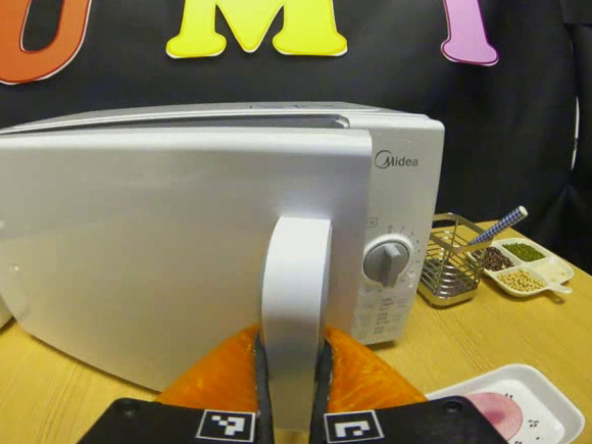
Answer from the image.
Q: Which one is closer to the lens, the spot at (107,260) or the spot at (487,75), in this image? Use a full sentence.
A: Between the spot at (487,75) and the spot at (107,260), the nearer to the camera turns out to be the spot at (107,260).
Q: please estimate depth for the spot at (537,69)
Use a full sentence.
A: The distance from the camera to the spot at (537,69) comes out to 55.4 cm.
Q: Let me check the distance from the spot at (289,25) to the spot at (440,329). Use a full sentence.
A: A string stretched from the spot at (289,25) to the spot at (440,329) would measure 61.6 cm.
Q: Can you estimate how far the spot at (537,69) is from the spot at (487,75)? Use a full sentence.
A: The Euclidean distance from the spot at (487,75) to the spot at (537,69) measures 17.6 cm.
